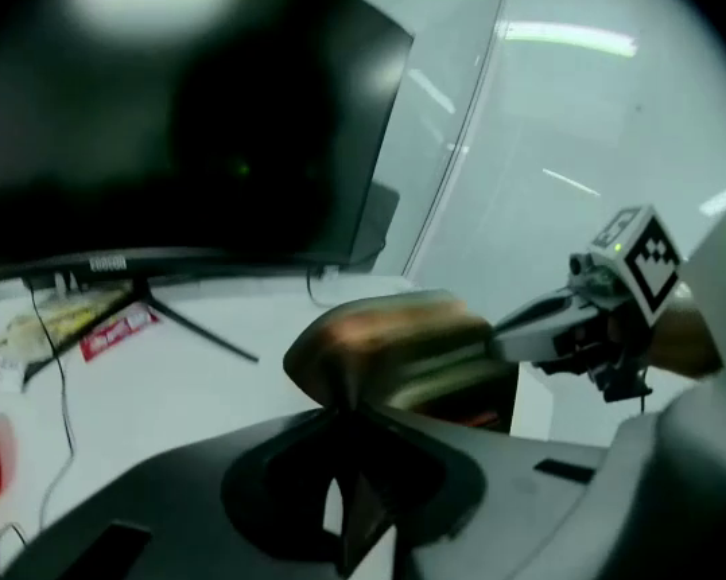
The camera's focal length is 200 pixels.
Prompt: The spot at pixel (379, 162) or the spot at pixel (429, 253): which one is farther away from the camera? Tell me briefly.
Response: The spot at pixel (429, 253) is further away.

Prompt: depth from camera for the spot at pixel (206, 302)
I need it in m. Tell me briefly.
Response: The depth is 0.283 m.

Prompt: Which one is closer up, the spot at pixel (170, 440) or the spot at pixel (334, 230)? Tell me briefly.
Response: The spot at pixel (170, 440) is nearer.

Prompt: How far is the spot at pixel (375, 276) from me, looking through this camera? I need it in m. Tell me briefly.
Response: It's roughly 0.646 m from the lens.

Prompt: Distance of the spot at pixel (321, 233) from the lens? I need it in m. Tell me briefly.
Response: Looks like 0.267 m.

